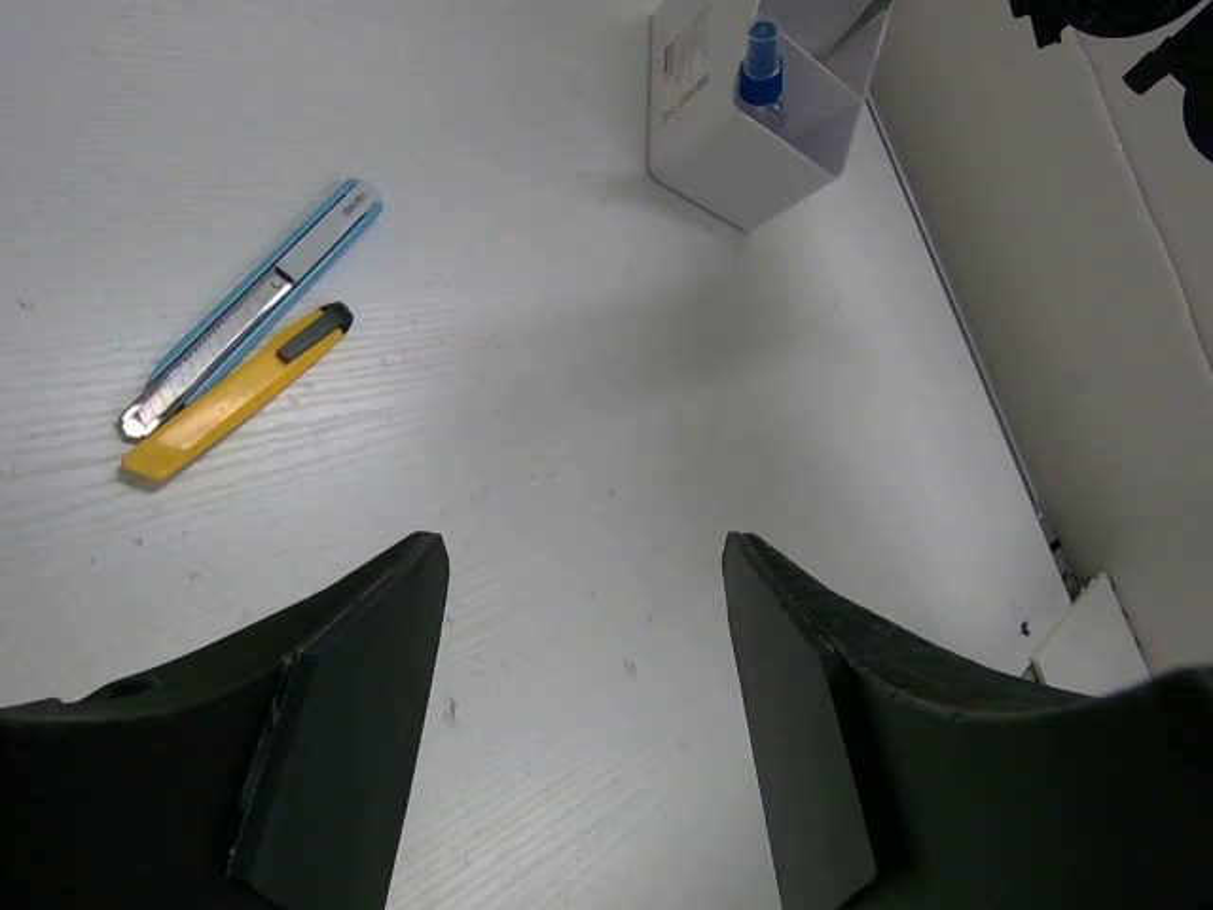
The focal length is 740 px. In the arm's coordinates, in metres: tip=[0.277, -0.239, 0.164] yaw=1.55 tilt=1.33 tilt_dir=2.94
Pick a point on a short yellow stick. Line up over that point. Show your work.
Short yellow stick: pixel (237, 393)
Where the gripper would land: (342, 642)
Error right in the picture ≈ -0.051 m
Error up in the picture ≈ 0.081 m
Picture right, in the arm's axes = (cos(yaw), sin(yaw)) = (cos(1.55), sin(1.55)) = (0.021, 1.000)
Picture up, in the arm's axes = (-sin(yaw), cos(yaw)) = (-1.000, 0.021)
Move = error right * picture right + error up * picture up = -0.051 * (0.021, 1.000) + 0.081 * (-1.000, 0.021) = (-0.082, -0.049) m
New position = tip + move = (0.277, -0.239) + (-0.082, -0.049) = (0.195, -0.288) m
Length of the move = sqrt((-0.082)^2 + (-0.049)^2) = 0.096 m
Lined up before the move (within 0.02 m)? 0.096 >= 0.02, so no
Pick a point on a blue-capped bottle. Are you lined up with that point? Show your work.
Blue-capped bottle: pixel (759, 78)
Where the gripper would land: (342, 642)
Error right in the picture ≈ 0.149 m
Error up in the picture ≈ 0.289 m
Picture right, in the arm's axes = (cos(yaw), sin(yaw)) = (cos(1.55), sin(1.55)) = (0.021, 1.000)
Picture up, in the arm's axes = (-sin(yaw), cos(yaw)) = (-1.000, 0.021)
Move = error right * picture right + error up * picture up = 0.149 * (0.021, 1.000) + 0.289 * (-1.000, 0.021) = (-0.286, 0.155) m
New position = tip + move = (0.277, -0.239) + (-0.286, 0.155) = (-0.009, -0.084) m
Length of the move = sqrt((-0.286)^2 + 0.155^2) = 0.325 m
Lined up (within 0.02 m)? 0.325 >= 0.02, so no
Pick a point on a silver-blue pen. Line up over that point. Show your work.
Silver-blue pen: pixel (256, 306)
Where the gripper would land: (342, 642)
Error right in the picture ≈ -0.050 m
Error up in the picture ≈ 0.120 m
Picture right, in the arm's axes = (cos(yaw), sin(yaw)) = (cos(1.55), sin(1.55)) = (0.021, 1.000)
Picture up, in the arm's axes = (-sin(yaw), cos(yaw)) = (-1.000, 0.021)
Move = error right * picture right + error up * picture up = -0.050 * (0.021, 1.000) + 0.120 * (-1.000, 0.021) = (-0.121, -0.047) m
New position = tip + move = (0.277, -0.239) + (-0.121, -0.047) = (0.156, -0.286) m
Length of the move = sqrt((-0.121)^2 + (-0.047)^2) = 0.130 m
Lined up before the move (within 0.02 m)? 0.130 >= 0.02, so no
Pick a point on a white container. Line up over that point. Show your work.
White container: pixel (730, 154)
Where the gripper would land: (342, 642)
Error right in the picture ≈ 0.168 m
Error up in the picture ≈ 0.282 m
Picture right, in the arm's axes = (cos(yaw), sin(yaw)) = (cos(1.55), sin(1.55)) = (0.021, 1.000)
Picture up, in the arm's axes = (-sin(yaw), cos(yaw)) = (-1.000, 0.021)
Move = error right * picture right + error up * picture up = 0.168 * (0.021, 1.000) + 0.282 * (-1.000, 0.021) = (-0.278, 0.174) m
New position = tip + move = (0.277, -0.239) + (-0.278, 0.174) = (-0.001, -0.065) m
Length of the move = sqrt((-0.278)^2 + 0.174^2) = 0.328 m
Lined up before the move (within 0.02 m)? 0.328 >= 0.02, so no
